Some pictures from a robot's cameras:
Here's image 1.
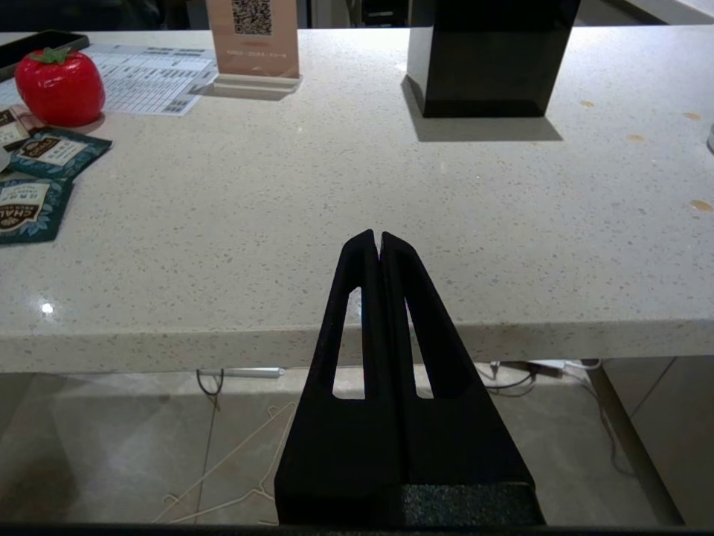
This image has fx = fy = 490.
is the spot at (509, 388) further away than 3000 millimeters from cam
nope
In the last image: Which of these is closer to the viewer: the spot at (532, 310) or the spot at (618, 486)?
the spot at (532, 310)
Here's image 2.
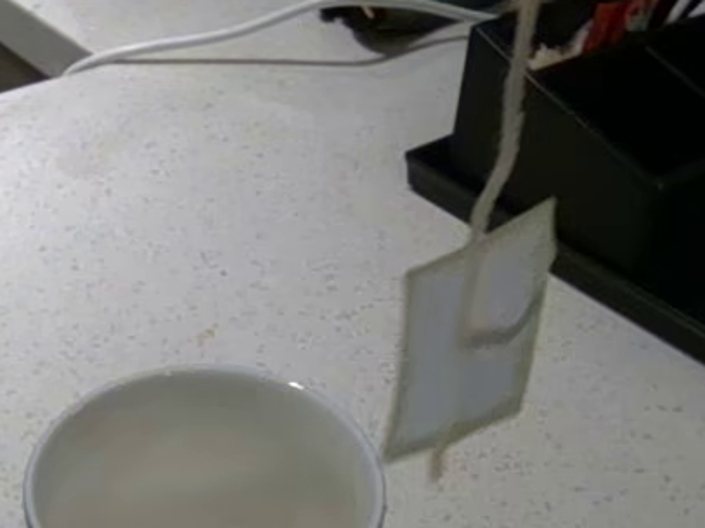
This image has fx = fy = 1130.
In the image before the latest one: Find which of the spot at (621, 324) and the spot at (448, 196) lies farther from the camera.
the spot at (448, 196)
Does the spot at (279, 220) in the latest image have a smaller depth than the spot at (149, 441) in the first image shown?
yep
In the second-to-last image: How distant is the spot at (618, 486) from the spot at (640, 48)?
about 942 millimeters
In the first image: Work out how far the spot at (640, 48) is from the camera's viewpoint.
about 695 millimeters
